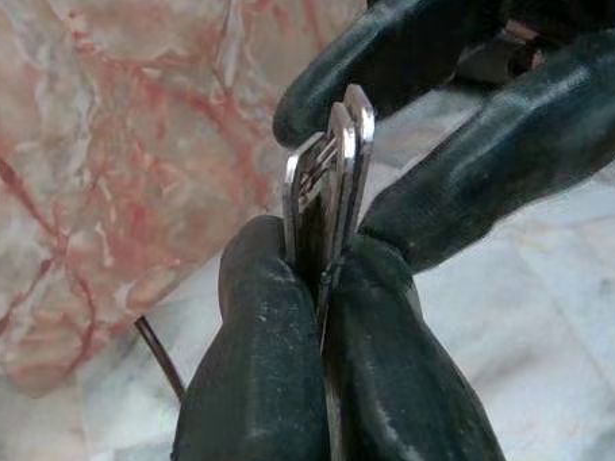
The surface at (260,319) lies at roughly 68 millimeters from the camera.
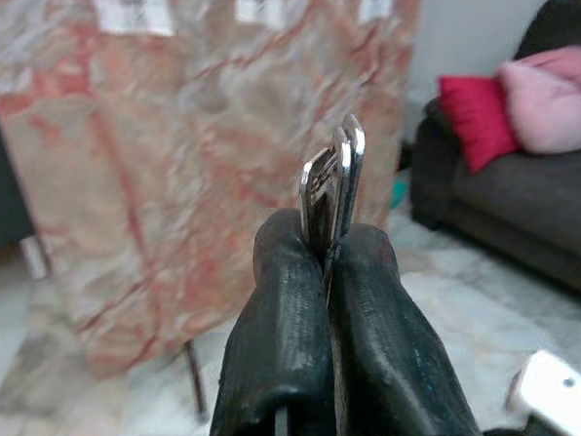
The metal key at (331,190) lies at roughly 75 millimeters from the camera.
